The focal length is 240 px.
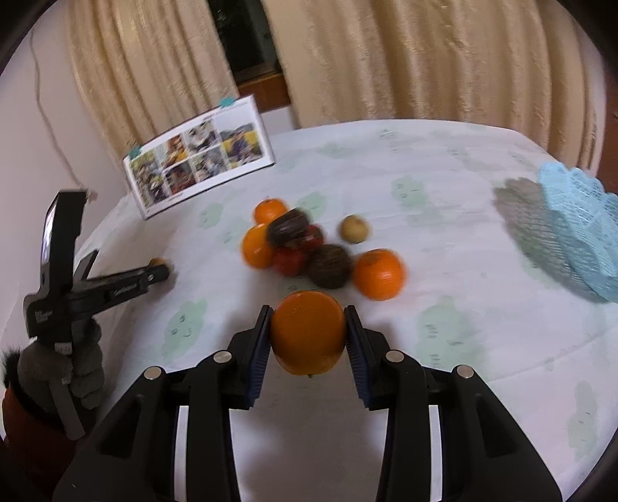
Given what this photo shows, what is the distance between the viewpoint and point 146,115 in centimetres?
60.2

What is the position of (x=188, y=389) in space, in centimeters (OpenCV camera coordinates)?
(-4.0, 4.6, 6.3)

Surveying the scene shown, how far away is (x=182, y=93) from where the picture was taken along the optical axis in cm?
51.5

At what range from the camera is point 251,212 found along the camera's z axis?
30.9 centimetres

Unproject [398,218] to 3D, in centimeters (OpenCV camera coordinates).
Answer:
(9.6, -3.6, 23.4)

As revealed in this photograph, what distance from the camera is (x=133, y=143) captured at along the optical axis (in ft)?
2.300

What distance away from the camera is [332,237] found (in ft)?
0.778

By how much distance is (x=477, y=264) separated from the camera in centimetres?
16.7

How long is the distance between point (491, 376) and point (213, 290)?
0.817 feet

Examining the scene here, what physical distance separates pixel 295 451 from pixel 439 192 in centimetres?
29.3

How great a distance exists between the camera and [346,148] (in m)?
0.393

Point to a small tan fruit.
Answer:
(353, 229)

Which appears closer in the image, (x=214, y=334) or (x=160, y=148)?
(x=214, y=334)

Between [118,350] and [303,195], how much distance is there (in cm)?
30.3

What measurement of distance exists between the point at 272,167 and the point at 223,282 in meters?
0.258

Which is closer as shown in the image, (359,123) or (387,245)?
(387,245)

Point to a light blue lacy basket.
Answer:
(579,228)

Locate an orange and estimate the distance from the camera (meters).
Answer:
[307,336], 0.098 meters

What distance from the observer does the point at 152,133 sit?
0.655 meters

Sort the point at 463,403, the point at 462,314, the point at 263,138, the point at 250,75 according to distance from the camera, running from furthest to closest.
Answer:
the point at 250,75
the point at 263,138
the point at 462,314
the point at 463,403
